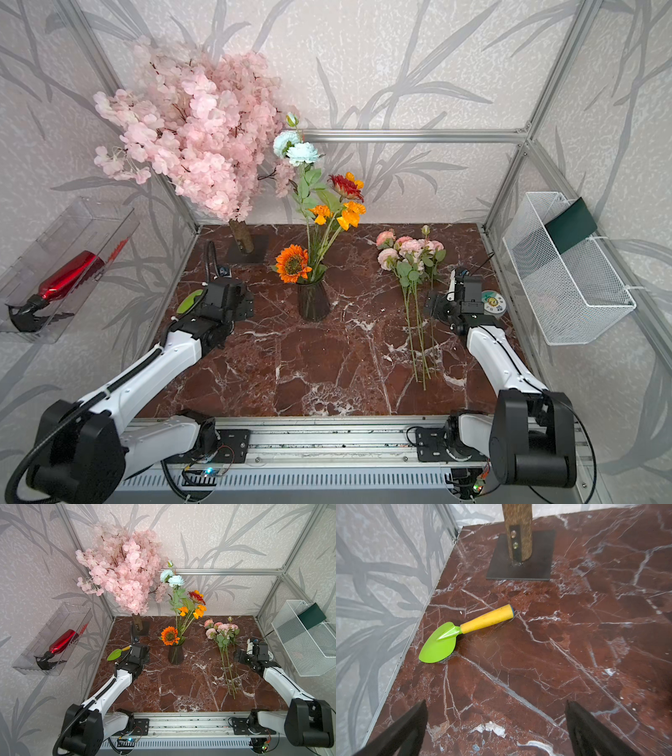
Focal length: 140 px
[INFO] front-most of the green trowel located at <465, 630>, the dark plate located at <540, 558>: green trowel
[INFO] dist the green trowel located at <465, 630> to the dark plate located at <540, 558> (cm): 22
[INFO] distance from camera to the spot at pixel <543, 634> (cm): 25
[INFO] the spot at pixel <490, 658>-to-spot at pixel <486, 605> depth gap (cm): 5
